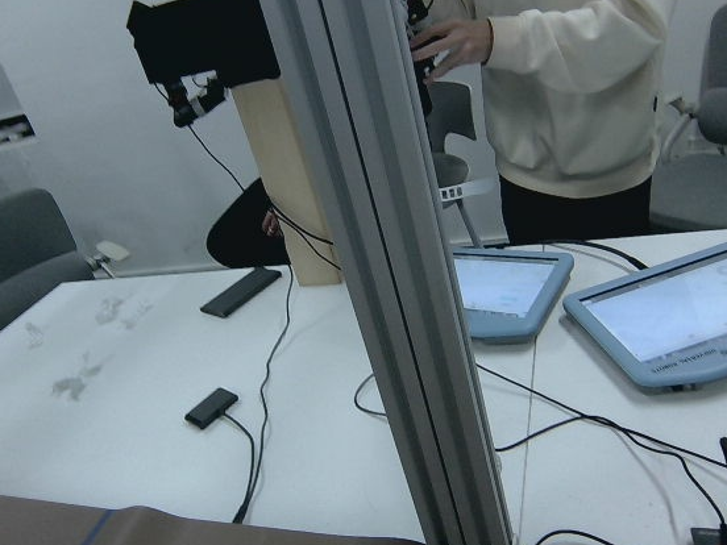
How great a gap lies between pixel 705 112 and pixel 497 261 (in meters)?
1.354

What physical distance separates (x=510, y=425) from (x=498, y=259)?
1.227 feet

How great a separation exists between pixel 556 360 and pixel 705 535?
0.997 feet

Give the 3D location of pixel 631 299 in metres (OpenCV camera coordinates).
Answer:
(0.381, 0.038, 0.875)

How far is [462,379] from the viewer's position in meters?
0.386

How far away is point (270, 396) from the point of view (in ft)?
3.040

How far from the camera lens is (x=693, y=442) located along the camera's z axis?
26.40 inches

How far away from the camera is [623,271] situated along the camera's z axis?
38.55 inches

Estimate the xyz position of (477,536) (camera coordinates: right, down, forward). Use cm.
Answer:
(8.4, 19.5, 45.6)

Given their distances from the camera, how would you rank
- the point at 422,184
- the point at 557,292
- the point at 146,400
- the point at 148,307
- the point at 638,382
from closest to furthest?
the point at 422,184 < the point at 638,382 < the point at 557,292 < the point at 146,400 < the point at 148,307

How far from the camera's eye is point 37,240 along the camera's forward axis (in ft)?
6.745

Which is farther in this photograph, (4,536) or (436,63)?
(436,63)

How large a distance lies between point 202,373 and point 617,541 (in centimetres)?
68.1

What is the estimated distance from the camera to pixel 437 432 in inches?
16.28

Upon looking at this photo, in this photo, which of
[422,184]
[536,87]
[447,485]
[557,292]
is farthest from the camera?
[536,87]

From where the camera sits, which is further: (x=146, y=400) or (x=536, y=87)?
(x=536, y=87)

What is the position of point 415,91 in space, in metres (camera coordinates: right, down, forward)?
(0.027, -0.096, 0.319)

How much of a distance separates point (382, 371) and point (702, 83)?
2.070 m

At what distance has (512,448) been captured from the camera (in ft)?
2.386

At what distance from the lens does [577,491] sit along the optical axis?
65.4 cm

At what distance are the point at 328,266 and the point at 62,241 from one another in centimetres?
138.7

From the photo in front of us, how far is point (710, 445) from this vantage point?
66.1cm

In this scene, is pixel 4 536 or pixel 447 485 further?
pixel 4 536
